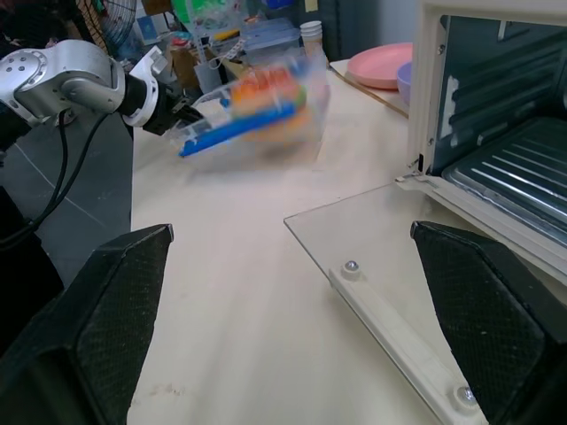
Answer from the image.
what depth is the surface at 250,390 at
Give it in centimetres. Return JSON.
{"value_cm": 23.7}

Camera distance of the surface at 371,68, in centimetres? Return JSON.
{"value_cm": 62.0}

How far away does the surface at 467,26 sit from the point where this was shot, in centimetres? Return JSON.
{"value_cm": 25.3}

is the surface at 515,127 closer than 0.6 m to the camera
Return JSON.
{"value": true}

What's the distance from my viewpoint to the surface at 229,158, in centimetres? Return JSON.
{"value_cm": 47.1}

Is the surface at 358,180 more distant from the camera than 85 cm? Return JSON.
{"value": false}

